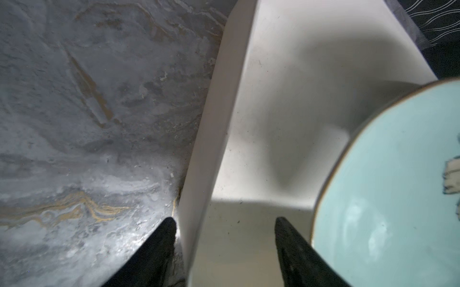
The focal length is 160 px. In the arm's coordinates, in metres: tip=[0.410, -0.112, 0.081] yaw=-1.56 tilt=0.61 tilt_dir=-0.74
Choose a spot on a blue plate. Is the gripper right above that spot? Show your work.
Blue plate: pixel (385, 232)
Going straight down, the gripper lands at: (194, 189)
Error right in the image ~ 0.121 m
Error up in the image ~ -0.020 m
Image right, in the arm's axes = (cos(yaw), sin(yaw)) = (cos(-1.56), sin(-1.56)) = (0.011, -1.000)
Image up, in the arm's axes = (-sin(yaw), cos(yaw)) = (1.000, 0.011)
Move = error right * image right + error up * image up = 0.121 * (0.011, -1.000) + (-0.020) * (1.000, 0.011) = (-0.019, -0.121) m
New position = tip + move = (0.410, -0.112) + (-0.019, -0.121) = (0.391, -0.233) m
Distance to move = sqrt((-0.019)**2 + (-0.121)**2) = 0.122 m
Lined up (within 0.02 m)? 0.122 >= 0.02, so no
